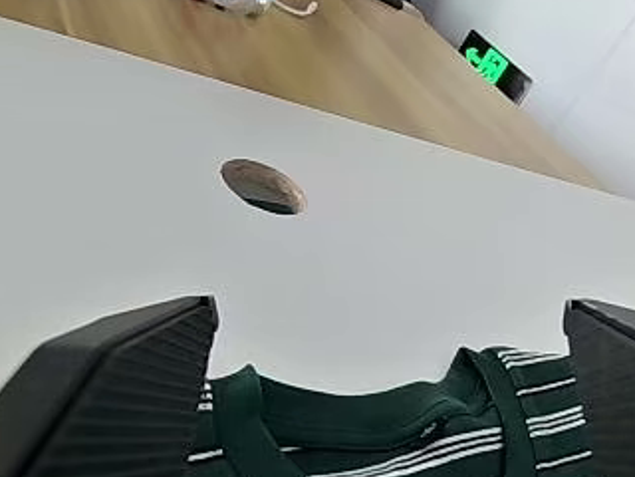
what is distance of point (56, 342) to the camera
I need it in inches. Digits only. 3.0
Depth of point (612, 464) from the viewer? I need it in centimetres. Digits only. 7.7
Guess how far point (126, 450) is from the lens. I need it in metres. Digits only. 0.074
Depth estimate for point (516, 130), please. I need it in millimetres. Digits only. 727
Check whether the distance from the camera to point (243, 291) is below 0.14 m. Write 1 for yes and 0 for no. 0
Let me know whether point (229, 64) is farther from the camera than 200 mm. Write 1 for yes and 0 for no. 1
